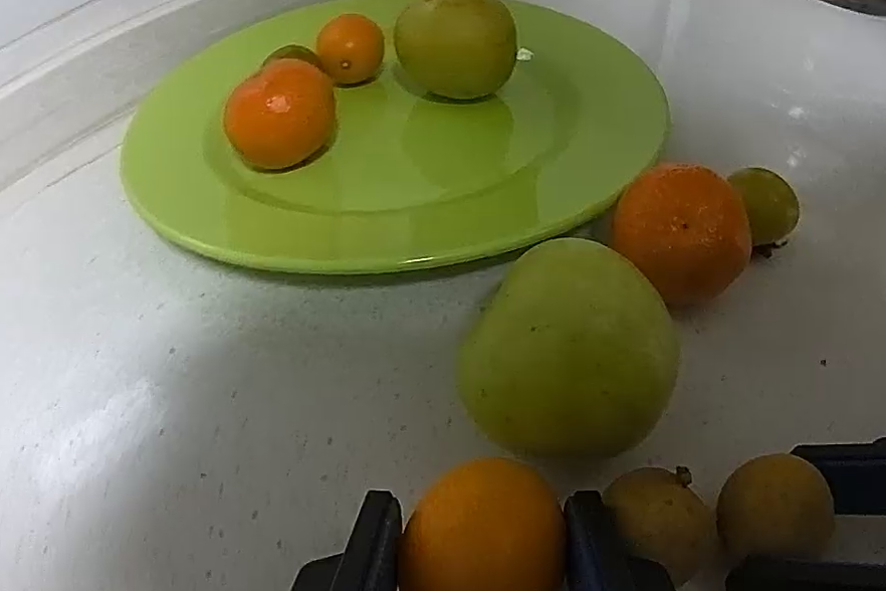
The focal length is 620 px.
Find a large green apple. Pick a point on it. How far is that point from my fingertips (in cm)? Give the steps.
Where the fingertips would meet: pixel (480, 514), depth: about 13.1 cm
Large green apple: pixel (569, 361), depth: about 11.8 cm
Forward = object depth - fingertip depth = 11.8 - 13.1 = -1.3 cm
Right of the fingertips: about 1.7 cm
Down from the fingertips: about -3.3 cm
Total distance = sqrt(forward^2 + right^2 + down^2) = sqrt((-1.3)^2 + 1.7^2 + (-3.3)^2) = 3.9 cm
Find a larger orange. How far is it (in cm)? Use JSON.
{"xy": [485, 538], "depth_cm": 10.6}
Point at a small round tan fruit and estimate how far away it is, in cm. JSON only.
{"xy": [664, 520], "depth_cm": 11.5}
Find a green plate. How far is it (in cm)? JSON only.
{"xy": [418, 179], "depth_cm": 21.3}
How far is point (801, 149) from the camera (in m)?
0.250
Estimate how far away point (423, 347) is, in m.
0.173
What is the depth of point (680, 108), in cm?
26.4
